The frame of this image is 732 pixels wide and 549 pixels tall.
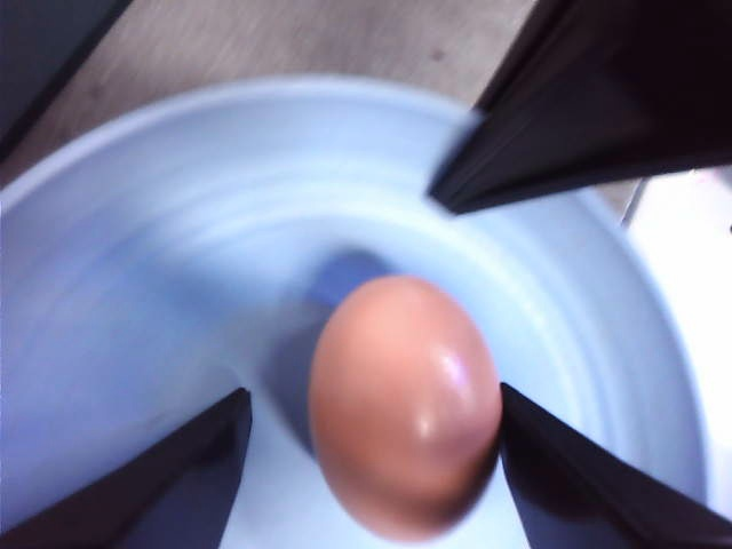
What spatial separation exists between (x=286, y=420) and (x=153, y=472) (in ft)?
0.232

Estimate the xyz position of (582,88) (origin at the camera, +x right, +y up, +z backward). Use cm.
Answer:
(3.1, 2.9, -8.1)

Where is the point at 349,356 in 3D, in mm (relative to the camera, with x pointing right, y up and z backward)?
(-7, -17, -109)

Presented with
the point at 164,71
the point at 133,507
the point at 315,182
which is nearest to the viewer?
the point at 133,507

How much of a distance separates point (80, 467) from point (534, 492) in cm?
10.7

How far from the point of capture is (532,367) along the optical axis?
0.163 m

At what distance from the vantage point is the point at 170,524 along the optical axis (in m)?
0.084

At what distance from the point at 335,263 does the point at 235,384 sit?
0.046m

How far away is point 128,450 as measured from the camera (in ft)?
0.449

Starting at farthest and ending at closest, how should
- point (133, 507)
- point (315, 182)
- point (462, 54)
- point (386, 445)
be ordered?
point (462, 54) → point (315, 182) → point (386, 445) → point (133, 507)

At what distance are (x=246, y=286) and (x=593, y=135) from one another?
0.335ft

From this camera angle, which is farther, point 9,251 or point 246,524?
point 246,524

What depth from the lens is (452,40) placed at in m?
0.269

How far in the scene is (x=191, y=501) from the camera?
0.299 feet

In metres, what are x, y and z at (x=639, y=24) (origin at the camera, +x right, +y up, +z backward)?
(0.034, 0.032, -0.068)

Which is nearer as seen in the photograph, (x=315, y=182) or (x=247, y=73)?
(x=315, y=182)

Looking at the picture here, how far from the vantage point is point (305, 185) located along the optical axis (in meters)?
0.142

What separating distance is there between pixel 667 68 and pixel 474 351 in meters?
0.063

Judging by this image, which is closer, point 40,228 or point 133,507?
point 133,507

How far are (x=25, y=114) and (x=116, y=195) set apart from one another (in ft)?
0.513

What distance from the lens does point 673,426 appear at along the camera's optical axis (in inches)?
5.50

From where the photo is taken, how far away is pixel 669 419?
0.141 metres

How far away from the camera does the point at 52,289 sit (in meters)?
0.115
